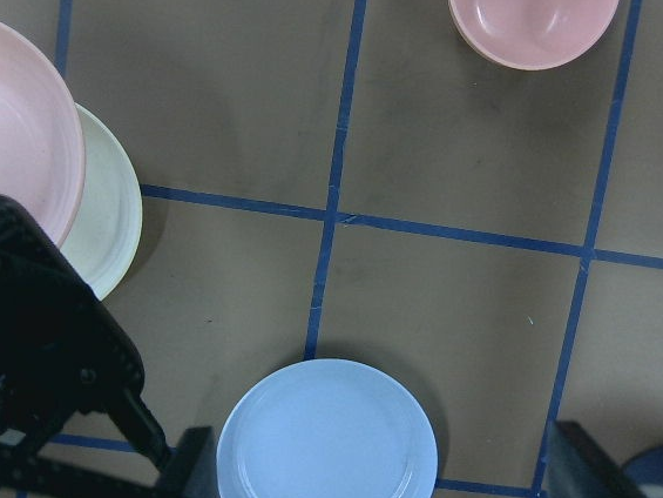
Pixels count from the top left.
### closest to cam between pixel 81,155 and pixel 377,372?
[A] pixel 377,372
[B] pixel 81,155
[B]

### I'm wondering how far pixel 99,78 is from pixel 377,372.
[A] 133 millimeters
[B] 216 millimeters
[C] 351 millimeters
[C]

### Find the distance between pixel 99,78 and the camera.
[A] 1014 millimeters
[B] 1500 millimeters
[C] 686 millimeters
[D] 464 millimeters
[D]

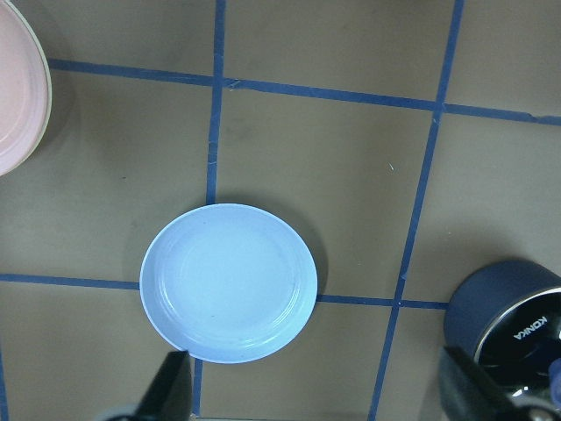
### I'm wondering how far pixel 426,247 is from pixel 336,181.
[A] 141 millimeters
[B] 256 millimeters
[A]

### Find the distance between pixel 181,108 and the camera.
[A] 427 millimeters
[B] 284 millimeters
[C] 189 millimeters
[D] 126 millimeters
[A]

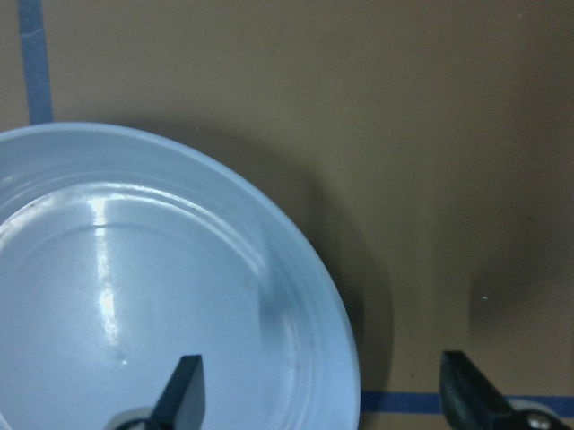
### I'm wondering how far pixel 257,408 is from pixel 343,393.
[A] 20 millimeters
[B] 43 millimeters
[B]

### Find the distance between pixel 22,206 and the camera.
[A] 359 millimeters
[B] 166 millimeters
[C] 77 millimeters
[B]

